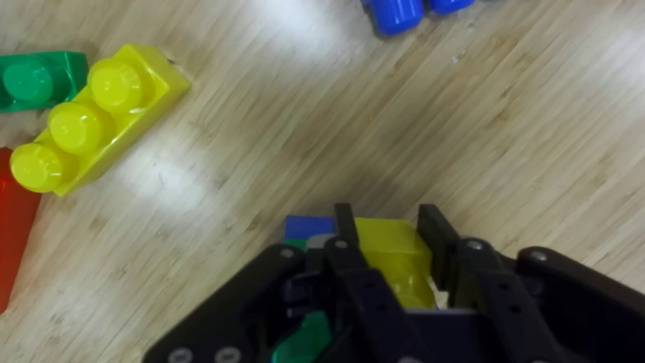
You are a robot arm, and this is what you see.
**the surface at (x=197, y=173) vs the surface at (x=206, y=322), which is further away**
surface at (x=197, y=173)

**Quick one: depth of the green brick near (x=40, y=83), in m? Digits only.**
0.198

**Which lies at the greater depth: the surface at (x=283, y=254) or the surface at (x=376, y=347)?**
surface at (x=283, y=254)

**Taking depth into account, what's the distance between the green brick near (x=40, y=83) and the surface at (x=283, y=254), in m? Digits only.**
0.177

